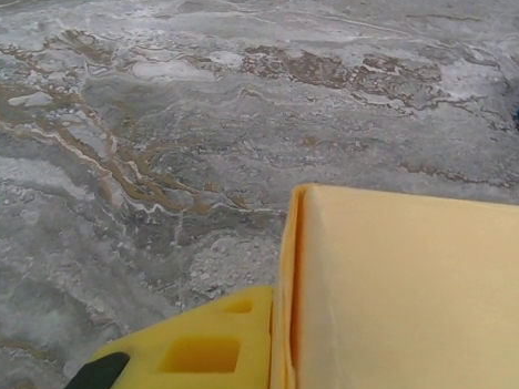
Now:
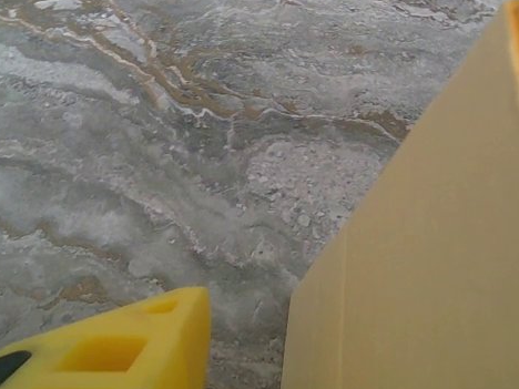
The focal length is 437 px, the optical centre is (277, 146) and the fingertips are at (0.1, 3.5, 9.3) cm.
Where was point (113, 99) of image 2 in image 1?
[70, 195]
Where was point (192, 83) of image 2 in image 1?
[147, 178]
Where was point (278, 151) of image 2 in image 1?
[223, 246]
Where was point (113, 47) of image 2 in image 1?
[76, 142]
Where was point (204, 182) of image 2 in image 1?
[147, 279]
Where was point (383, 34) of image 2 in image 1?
[338, 124]
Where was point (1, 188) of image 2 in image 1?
out of view
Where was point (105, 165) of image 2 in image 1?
[55, 263]
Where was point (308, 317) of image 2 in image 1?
out of view
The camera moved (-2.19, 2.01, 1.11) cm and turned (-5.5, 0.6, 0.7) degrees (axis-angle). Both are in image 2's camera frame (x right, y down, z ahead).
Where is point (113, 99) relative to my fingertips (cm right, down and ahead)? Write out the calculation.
In image 1: (70, 195)
Lens distortion: small
Corrected for the turn = (70, 195) rotated by (5.5, -0.6, -0.7) degrees = (66, 156)
Parallax in y = 156 − 99 = 57 px
Pixels from centre = 156 − 146 = 10 px
Depth = (focal length × move down − pixels from centre × move ahead) / parallax = (437 × 2.01 − 10 × 1.11) / 57 = (878.37 − 11.1) / 57 = 867.27 / 57 = 15.2 cm
Right of the camera = (x − centre x) × depth / focal length = (113 − 277) × 15.2 / 437 = -5.7 cm
Down from the camera = (y − centre y) × depth / focal length = (99 − 146) × 15.2 / 437 = -1.6 cm
From the fingertips = (right, down, depth) − fingertips = (-5.7, -1.6, 15.2) − (0.1, 3.5, 9.3) = (-5.8, -5.1, 5.9) cm
Between the fingers? no
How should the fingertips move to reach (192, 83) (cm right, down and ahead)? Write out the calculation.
In image 1: (147, 178)
Lens distortion: small
Corrected for the turn = (147, 178) rotated by (5.5, -0.6, -0.7) degrees = (142, 138)
Parallax in y = 138 − 83 = 55 px
Pixels from centre = 138 − 146 = -8 px
Depth = (focal length × move down − pixels from centre × move ahead) / parallax = (437 × 2.01 − (-8) × 1.11) / 55 = (878.37 − (-8.88)) / 55 = 887.25 / 55 = 16.1 cm
Right of the camera = (x − centre x) × depth / focal length = (192 − 277) × 16.1 / 437 = -3.1 cm
Down from the camera = (y − centre y) × depth / focal length = (83 − 146) × 16.1 / 437 = -2.3 cm
From the fingertips = (right, down, depth) − fingertips = (-3.1, -2.3, 16.1) − (0.1, 3.5, 9.3) = (-3.2, -5.8, 6.8) cm
Between the fingers? no
